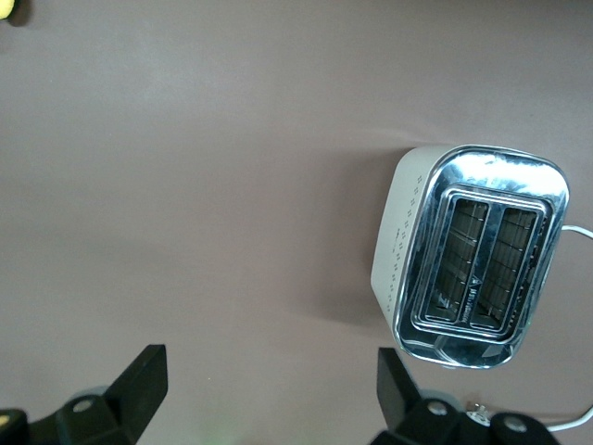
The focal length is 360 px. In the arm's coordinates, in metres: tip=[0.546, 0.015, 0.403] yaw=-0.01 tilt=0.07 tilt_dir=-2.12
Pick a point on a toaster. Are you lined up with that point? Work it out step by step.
Toaster: at (473, 255)
Where the gripper would land: (299, 215)
Gap right in the picture: about 0.196 m
Gap up in the picture: about -0.018 m
Picture right, in the arm's axes = (cos(yaw), sin(yaw)) = (cos(-0.01), sin(-0.01)) = (1.000, -0.010)
Picture up, in the arm's axes = (-sin(yaw), cos(yaw)) = (0.010, 1.000)
Move = gap right * picture right + gap up * picture up = 0.196 * (1.000, -0.010) + (-0.018) * (0.010, 1.000) = (0.196, -0.020) m
Goal = tip + move = (0.546, 0.015) + (0.196, -0.020) = (0.742, -0.005) m
Length of the move = sqrt(0.196^2 + (-0.020)^2) = 0.197 m
Lined up (within 0.02 m)? 0.197 >= 0.02, so no
